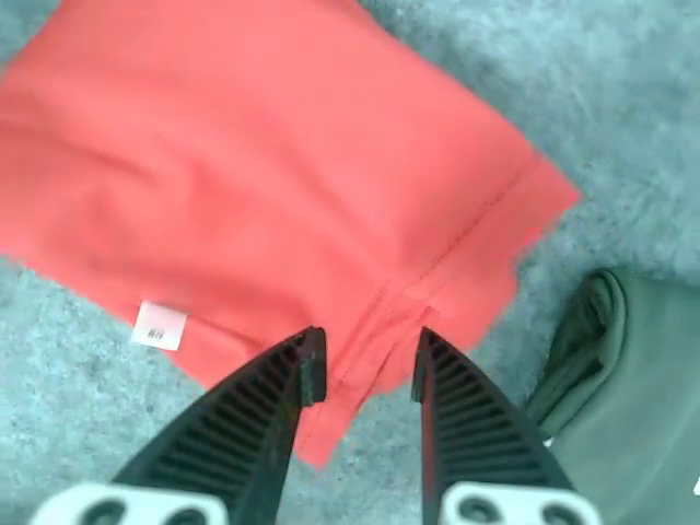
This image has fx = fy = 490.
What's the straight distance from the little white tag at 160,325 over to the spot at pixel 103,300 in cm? 2.5 centimetres
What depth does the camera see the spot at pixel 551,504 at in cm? 7.3 centimetres
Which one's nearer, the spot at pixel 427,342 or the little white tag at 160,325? the spot at pixel 427,342
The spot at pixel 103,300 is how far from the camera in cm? 20.0 centimetres
